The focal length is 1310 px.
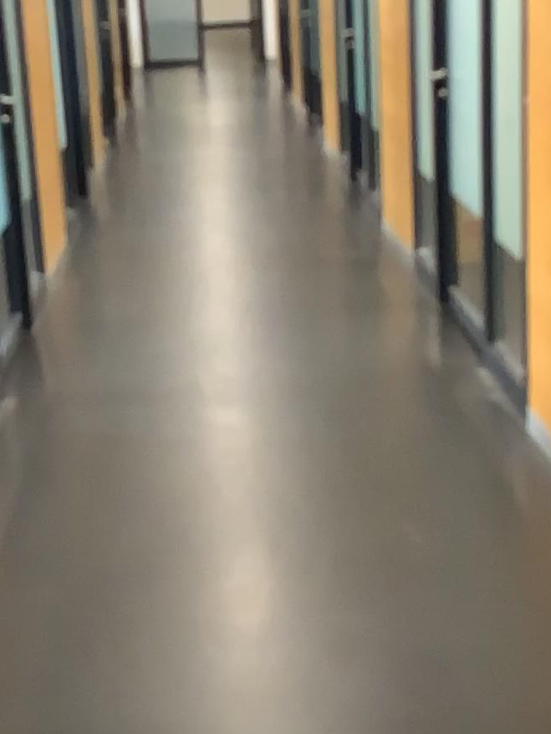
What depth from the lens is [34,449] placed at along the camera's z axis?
4.33 m

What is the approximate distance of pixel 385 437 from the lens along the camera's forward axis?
14.0 feet

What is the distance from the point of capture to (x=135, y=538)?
364cm

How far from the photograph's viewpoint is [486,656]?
2974 millimetres

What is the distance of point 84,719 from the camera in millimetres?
2799

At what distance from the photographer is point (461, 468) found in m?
4.02

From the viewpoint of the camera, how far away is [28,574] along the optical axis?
346cm

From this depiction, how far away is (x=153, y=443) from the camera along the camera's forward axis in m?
4.32

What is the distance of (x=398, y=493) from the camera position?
12.6ft
